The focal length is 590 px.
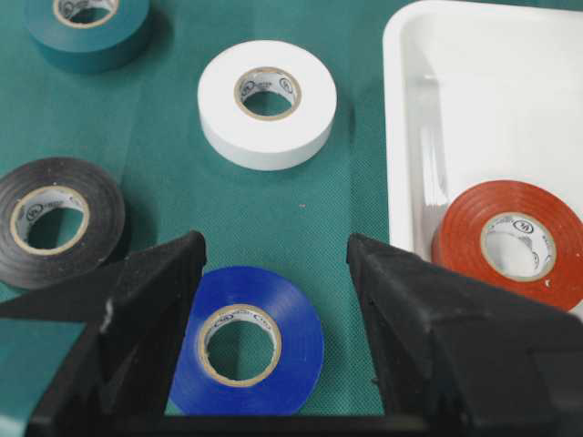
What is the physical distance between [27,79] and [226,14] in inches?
4.91

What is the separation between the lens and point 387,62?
1.002 ft

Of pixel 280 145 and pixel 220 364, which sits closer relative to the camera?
pixel 220 364

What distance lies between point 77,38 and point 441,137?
21.2 cm

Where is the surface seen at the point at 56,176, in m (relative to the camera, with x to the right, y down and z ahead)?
(-0.115, -0.025, 0.292)

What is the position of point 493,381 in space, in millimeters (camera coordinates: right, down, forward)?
(27, 21, 78)

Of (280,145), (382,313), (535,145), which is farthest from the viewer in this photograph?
(535,145)

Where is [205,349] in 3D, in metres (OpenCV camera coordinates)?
(-0.037, 0.055, 0.262)

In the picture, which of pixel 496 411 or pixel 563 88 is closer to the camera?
pixel 496 411

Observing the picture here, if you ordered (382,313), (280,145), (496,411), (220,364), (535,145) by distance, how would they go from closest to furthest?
(496,411) < (382,313) < (220,364) < (280,145) < (535,145)

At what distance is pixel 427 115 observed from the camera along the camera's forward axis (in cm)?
34.1

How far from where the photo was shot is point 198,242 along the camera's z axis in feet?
0.48

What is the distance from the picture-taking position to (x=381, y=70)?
35.5 cm

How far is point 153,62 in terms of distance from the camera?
0.35m

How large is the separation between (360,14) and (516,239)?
6.82 inches

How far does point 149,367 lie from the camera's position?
12.2cm

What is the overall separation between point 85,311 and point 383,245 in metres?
0.07

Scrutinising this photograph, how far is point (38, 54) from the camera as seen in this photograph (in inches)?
13.69

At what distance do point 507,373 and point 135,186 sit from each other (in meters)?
0.26

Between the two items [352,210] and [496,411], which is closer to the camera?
[496,411]

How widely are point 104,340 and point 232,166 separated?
0.24m

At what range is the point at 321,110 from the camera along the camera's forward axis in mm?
316

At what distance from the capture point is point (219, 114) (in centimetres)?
31.2
